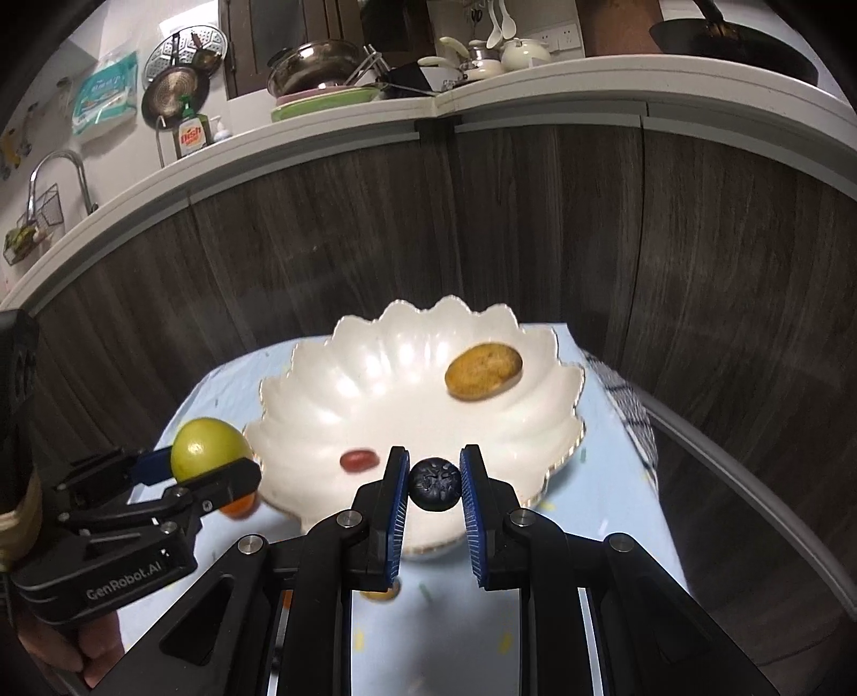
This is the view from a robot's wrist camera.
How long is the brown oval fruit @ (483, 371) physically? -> approximately 7.7cm
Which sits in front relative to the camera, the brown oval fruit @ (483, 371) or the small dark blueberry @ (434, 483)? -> the small dark blueberry
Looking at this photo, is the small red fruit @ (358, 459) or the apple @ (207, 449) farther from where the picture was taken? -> the small red fruit
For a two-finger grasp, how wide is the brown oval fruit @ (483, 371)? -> approximately 5.2cm
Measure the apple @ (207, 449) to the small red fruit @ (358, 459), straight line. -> approximately 15.1cm
